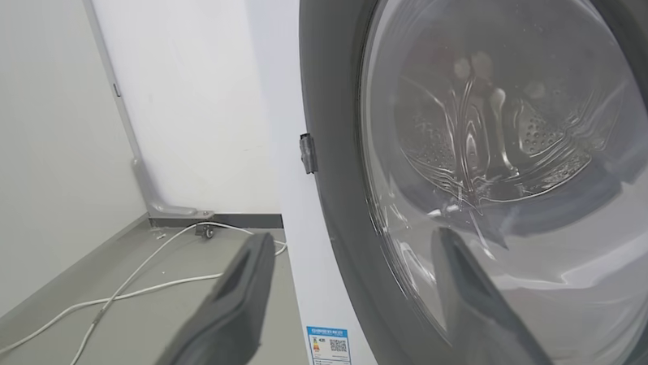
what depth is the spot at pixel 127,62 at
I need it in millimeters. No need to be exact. 1190 millimetres
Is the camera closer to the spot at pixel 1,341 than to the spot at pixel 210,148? Yes
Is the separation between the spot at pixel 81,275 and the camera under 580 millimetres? No
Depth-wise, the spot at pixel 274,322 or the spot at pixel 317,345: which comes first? The spot at pixel 317,345
